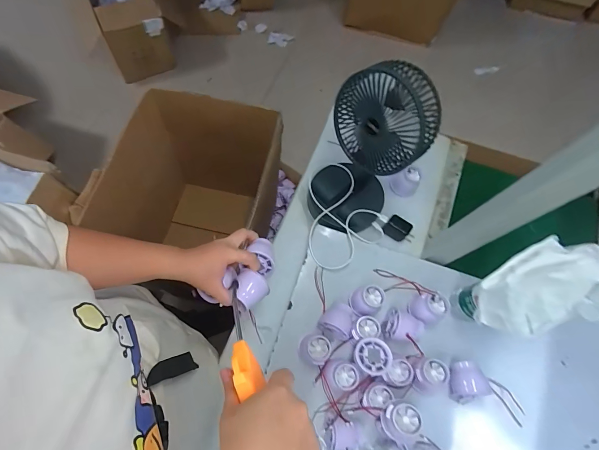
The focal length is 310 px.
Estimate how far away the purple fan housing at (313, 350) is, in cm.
55.9
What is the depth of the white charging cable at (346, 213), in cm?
67.2
